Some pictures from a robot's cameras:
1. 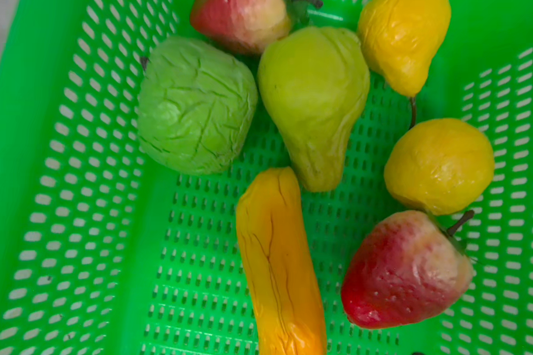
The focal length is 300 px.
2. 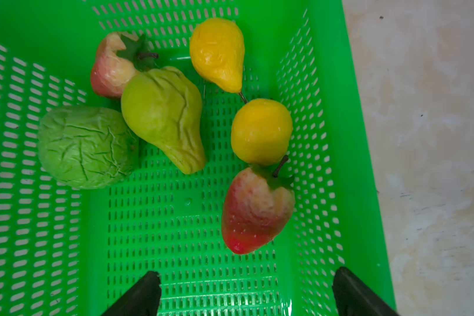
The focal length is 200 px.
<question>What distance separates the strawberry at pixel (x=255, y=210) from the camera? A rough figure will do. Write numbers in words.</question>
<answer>fifteen centimetres</answer>
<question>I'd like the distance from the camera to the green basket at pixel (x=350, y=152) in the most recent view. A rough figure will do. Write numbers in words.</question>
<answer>eleven centimetres</answer>
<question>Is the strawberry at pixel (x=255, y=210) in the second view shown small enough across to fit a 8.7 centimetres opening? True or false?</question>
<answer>true</answer>
